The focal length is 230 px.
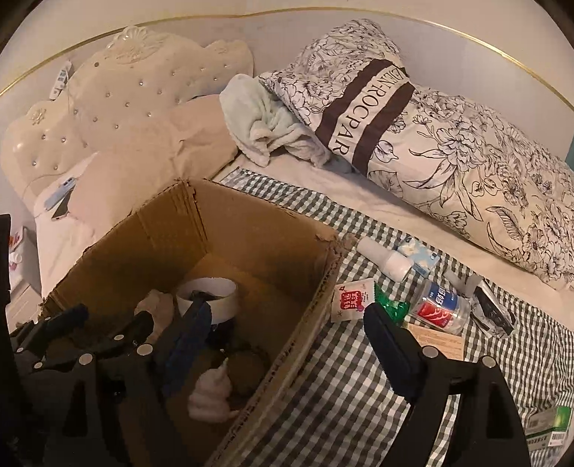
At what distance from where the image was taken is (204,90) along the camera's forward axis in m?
1.078

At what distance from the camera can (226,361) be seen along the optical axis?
0.246 meters

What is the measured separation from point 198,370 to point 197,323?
0.209 meters

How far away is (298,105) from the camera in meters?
0.471

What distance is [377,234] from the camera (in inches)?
16.31

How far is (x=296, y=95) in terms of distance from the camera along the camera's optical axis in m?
0.470

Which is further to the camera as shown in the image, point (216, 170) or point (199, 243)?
point (216, 170)

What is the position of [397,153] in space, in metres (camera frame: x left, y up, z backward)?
(-0.210, 0.154, -0.385)

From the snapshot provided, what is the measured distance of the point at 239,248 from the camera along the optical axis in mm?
313

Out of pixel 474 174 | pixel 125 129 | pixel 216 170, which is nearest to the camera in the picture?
pixel 474 174

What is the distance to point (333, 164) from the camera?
1.976ft

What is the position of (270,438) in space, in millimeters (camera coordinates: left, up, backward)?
(19, -229, -183)

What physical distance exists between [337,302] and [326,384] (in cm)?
11.8

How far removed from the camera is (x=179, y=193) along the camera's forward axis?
0.274 metres

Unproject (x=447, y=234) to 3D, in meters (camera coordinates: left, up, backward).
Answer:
(-0.361, 0.001, -0.427)

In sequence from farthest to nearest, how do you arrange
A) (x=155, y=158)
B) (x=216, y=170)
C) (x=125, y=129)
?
(x=125, y=129), (x=216, y=170), (x=155, y=158)

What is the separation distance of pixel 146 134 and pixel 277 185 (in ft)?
1.202

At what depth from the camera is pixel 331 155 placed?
55.9 centimetres

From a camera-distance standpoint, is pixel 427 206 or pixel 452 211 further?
pixel 427 206

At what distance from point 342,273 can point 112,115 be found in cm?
115.1

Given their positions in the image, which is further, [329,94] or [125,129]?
[125,129]

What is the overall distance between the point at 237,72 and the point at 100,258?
4.810 feet

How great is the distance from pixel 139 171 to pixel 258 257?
1.041 ft
